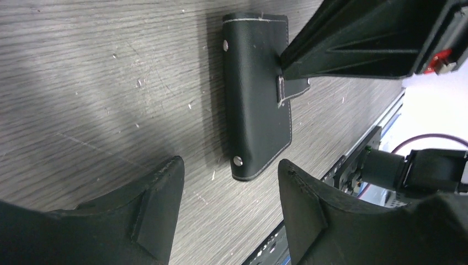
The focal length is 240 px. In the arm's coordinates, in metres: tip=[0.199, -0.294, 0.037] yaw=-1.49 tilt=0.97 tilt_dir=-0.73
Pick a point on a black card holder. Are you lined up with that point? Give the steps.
Black card holder: at (255, 33)
Going straight down, the gripper lands at: (204, 153)
Gap right in the picture ≈ 0.025 m
Gap up in the picture ≈ 0.077 m
Picture right, in the arm's axes = (cos(yaw), sin(yaw)) = (cos(-1.49), sin(-1.49)) = (0.081, -0.997)
Picture up, in the arm's axes = (-sin(yaw), cos(yaw)) = (0.997, 0.081)
Move = gap right · picture right + gap up · picture up = 0.025 · (0.081, -0.997) + 0.077 · (0.997, 0.081) = (0.079, -0.019) m
New position = tip + move = (0.199, -0.294) + (0.079, -0.019) = (0.278, -0.313) m
Distance to move = √(0.079² + (-0.019)²) = 0.081 m
Lined up (within 0.02 m)? 0.081 ≥ 0.02, so no
